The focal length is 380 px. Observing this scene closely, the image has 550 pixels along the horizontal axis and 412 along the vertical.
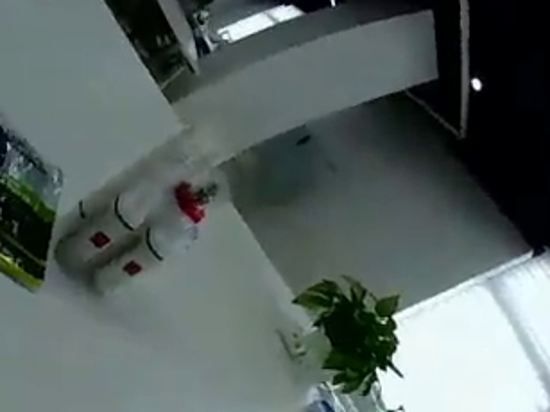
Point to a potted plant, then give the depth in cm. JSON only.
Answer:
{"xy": [350, 323], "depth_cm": 107.5}

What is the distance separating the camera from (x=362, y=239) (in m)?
2.95

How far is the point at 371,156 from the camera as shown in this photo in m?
3.46

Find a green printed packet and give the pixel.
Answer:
[4, 201]

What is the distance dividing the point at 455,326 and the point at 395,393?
651mm

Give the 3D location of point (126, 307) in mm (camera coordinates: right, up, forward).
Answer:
(-168, -103, 389)

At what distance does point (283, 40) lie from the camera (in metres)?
2.71

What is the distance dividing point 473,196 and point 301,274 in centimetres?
160.6

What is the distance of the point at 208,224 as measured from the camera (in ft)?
2.99

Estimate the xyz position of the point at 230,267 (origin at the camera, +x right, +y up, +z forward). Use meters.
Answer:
(-0.109, -0.146, 0.905)

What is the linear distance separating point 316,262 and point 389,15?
2.05 metres

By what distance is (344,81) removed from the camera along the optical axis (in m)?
2.84

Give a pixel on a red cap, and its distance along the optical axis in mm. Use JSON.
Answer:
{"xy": [190, 196], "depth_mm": 362}

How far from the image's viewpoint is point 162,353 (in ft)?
1.34

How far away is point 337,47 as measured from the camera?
262.8 cm

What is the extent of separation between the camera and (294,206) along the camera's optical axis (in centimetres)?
333.0

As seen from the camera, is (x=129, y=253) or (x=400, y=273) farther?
(x=400, y=273)

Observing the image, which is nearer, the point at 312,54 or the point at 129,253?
the point at 129,253

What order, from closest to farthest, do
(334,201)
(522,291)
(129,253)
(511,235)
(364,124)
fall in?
(129,253)
(522,291)
(511,235)
(334,201)
(364,124)

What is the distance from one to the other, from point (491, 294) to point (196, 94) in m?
2.60
